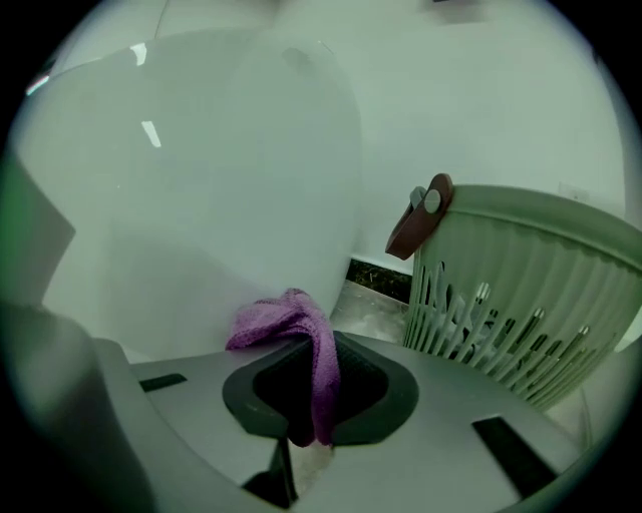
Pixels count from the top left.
[request] What is the depth value of the purple cloth seen at <292, 321> (metres)? No need to be exact.
[reply] Roughly 0.10 m from the viewpoint.
[request] What is the depth value of pixel <356, 352> (metres)? No need to be exact.
[reply] Roughly 0.07 m from the viewpoint.
[request] What is the depth value of pixel <445, 189> (metres)? No need to be exact.
[reply] Roughly 0.09 m from the viewpoint.
[request] What is the depth value of pixel <400, 151> (metres)? No need to be exact.
[reply] Roughly 0.33 m from the viewpoint.
[request] What is the depth value of pixel <423, 186> (metres)? No need to be exact.
[reply] Roughly 0.32 m from the viewpoint.
